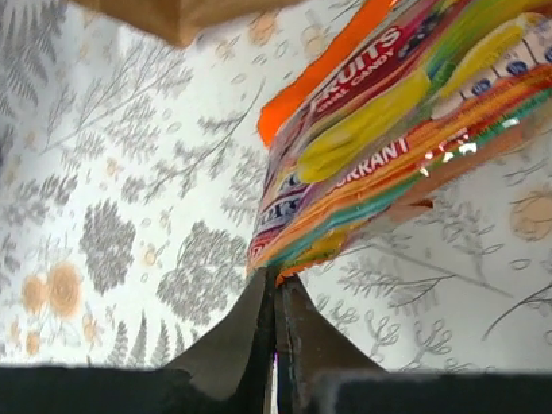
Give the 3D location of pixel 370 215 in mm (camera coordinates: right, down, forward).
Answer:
(25, 2, 141)

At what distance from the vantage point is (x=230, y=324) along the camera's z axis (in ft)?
0.33

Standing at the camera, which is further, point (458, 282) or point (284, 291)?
point (458, 282)

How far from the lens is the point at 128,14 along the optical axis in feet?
0.94

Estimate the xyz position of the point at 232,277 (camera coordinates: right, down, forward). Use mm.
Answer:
(-24, 39, 295)

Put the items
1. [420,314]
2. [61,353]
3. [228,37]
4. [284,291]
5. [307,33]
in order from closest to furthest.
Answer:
[284,291], [420,314], [307,33], [228,37], [61,353]

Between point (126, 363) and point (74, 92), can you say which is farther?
point (74, 92)

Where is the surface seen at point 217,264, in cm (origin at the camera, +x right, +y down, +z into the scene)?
(-3.3, 3.3, 30.1)

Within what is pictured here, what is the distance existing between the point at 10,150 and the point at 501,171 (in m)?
0.39

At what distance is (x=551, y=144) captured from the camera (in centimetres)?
20.5

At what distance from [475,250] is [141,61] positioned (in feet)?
0.80

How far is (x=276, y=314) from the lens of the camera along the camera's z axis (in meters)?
0.11

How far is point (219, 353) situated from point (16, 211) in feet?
1.31

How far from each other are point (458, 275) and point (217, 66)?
0.18m

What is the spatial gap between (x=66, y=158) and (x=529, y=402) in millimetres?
401

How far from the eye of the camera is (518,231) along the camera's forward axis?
0.21 meters

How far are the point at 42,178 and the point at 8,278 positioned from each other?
92mm

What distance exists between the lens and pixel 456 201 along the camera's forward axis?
0.23 metres

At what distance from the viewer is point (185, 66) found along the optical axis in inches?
12.79

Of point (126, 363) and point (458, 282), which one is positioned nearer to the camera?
point (458, 282)

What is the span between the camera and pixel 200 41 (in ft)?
1.04

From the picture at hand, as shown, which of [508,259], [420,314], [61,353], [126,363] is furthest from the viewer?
[61,353]

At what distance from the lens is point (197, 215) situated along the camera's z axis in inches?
12.31
